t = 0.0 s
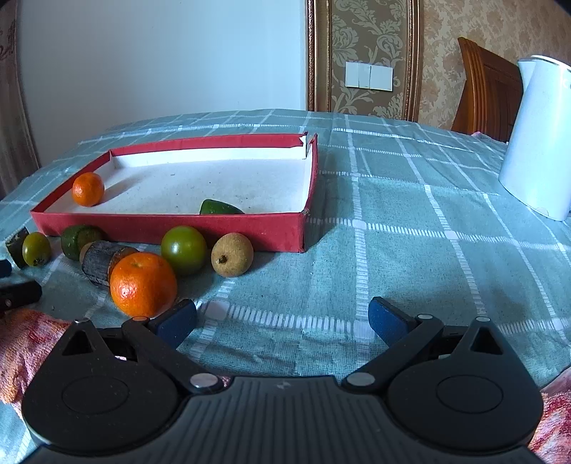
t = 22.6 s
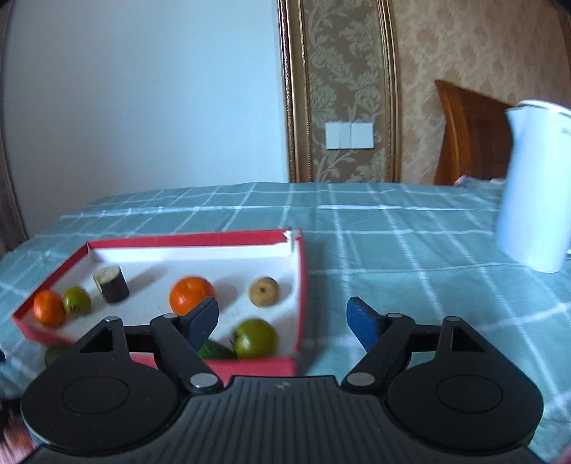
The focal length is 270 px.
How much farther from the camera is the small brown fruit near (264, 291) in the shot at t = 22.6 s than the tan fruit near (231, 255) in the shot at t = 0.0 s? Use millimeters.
64 mm

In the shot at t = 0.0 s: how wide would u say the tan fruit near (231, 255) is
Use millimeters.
approx. 28 mm

